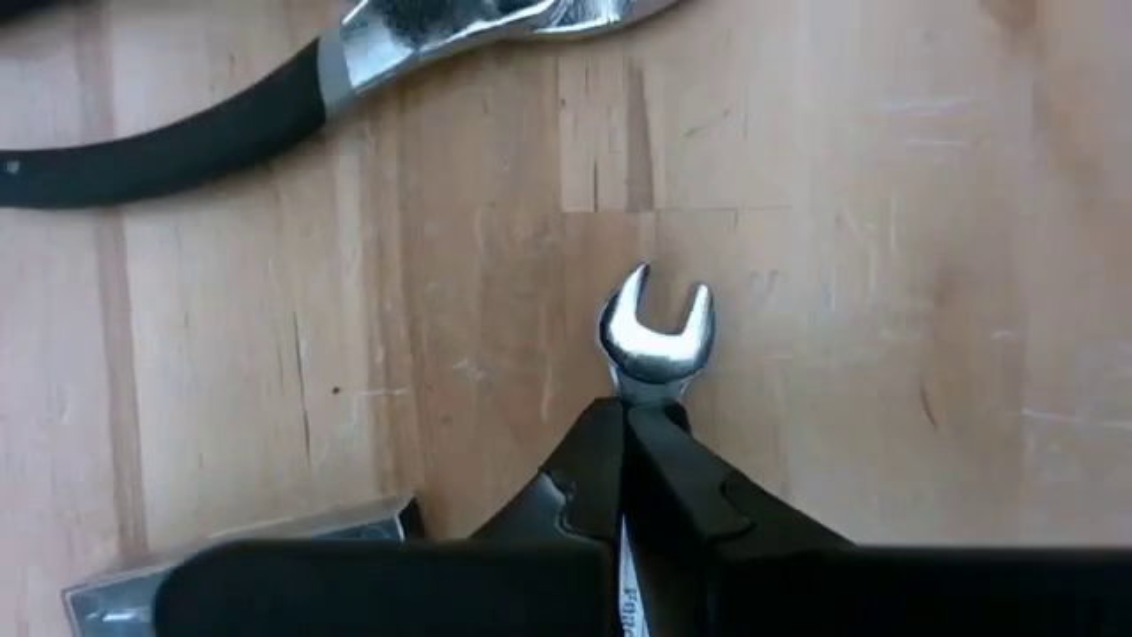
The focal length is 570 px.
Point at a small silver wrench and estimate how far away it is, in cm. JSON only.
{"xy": [655, 337], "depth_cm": 11.0}
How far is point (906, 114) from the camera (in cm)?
10.8
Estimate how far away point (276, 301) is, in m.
0.114
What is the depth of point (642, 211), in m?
0.111
